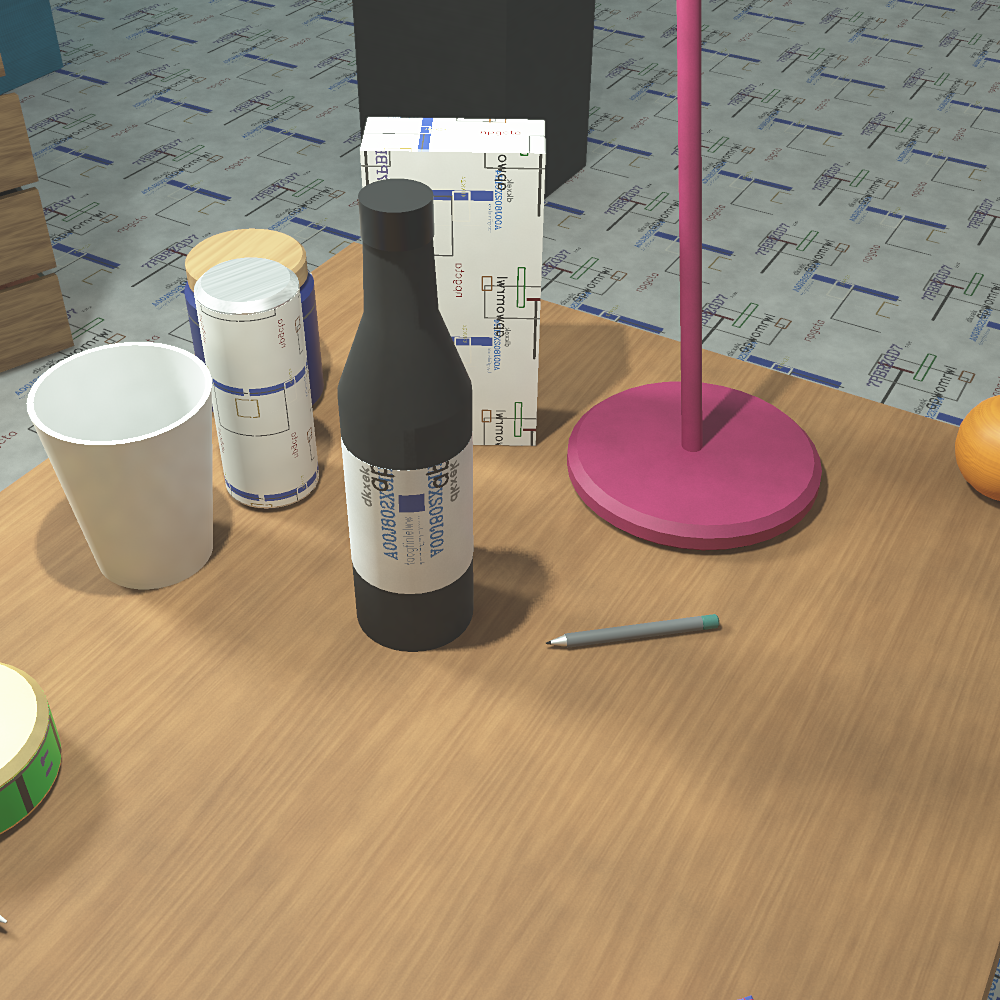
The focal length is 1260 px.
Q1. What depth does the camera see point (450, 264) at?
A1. The z-distance from the camera to point (450, 264) is 0.680 m.

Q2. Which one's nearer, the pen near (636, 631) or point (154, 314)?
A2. Of the pen near (636, 631) and point (154, 314), nearest the camera position is the pen near (636, 631).

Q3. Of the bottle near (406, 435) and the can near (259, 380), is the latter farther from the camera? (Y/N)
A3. Y

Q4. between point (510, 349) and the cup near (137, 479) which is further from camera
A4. Of point (510, 349) and the cup near (137, 479), the more remote from the camera is point (510, 349).

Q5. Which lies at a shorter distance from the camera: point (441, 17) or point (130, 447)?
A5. In the depth comparison of point (441, 17) and point (130, 447), the closer one is point (130, 447).

